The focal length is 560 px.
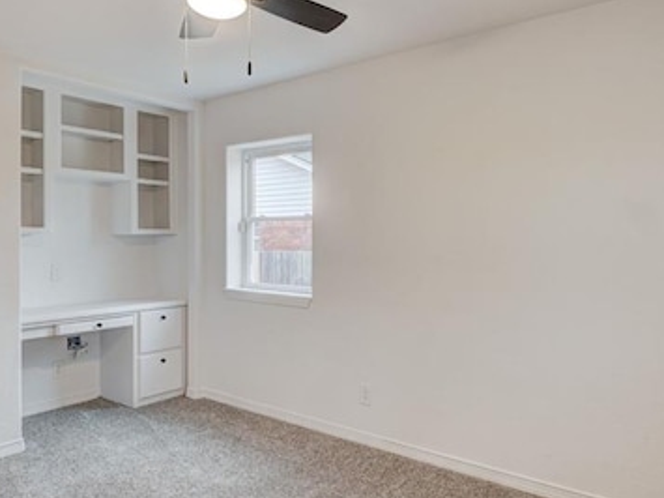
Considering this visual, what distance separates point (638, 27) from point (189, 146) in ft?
10.7

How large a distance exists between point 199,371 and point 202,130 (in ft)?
6.40

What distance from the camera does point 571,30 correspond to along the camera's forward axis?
2.70 metres

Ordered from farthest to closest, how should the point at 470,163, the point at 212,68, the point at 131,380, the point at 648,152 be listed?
the point at 131,380, the point at 212,68, the point at 470,163, the point at 648,152

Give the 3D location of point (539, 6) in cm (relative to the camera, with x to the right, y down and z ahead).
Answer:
(100, -117, 266)

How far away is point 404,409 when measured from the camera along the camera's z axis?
3369 millimetres

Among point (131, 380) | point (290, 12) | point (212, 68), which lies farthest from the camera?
point (131, 380)

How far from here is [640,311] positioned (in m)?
2.55

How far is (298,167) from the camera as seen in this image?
4.14 meters

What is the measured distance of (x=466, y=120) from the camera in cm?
307

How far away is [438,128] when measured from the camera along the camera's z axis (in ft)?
10.4

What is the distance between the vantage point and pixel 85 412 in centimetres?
418

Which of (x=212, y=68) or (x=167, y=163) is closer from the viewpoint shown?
(x=212, y=68)

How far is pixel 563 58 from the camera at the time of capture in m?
2.73

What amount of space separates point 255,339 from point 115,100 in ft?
6.86

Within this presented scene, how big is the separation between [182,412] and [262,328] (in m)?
0.86

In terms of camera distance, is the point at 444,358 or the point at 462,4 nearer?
the point at 462,4

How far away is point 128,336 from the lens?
428 centimetres

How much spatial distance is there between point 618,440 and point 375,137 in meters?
2.10

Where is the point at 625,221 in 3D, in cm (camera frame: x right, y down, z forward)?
(137, -13, 258)

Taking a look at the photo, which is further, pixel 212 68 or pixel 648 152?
pixel 212 68

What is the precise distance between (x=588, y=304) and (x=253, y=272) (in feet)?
8.41

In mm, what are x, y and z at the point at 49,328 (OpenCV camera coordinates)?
(-1861, 523, 3740)
